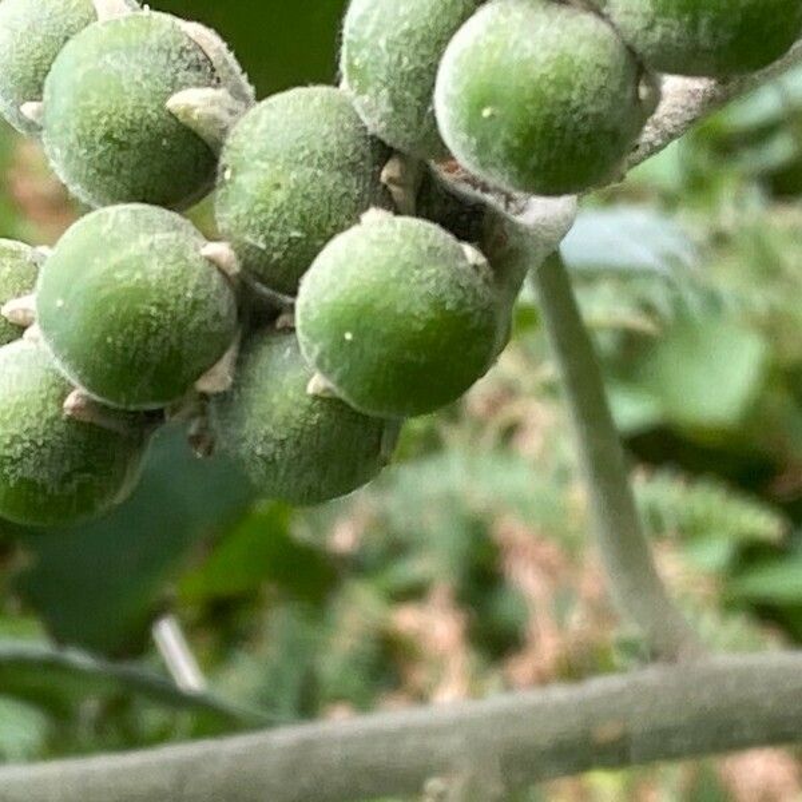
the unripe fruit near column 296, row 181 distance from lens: 12.7 centimetres
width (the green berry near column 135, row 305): 1.0 centimetres
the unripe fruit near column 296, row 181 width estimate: 1.0 centimetres
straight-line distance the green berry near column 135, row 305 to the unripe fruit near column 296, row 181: 1.0 centimetres
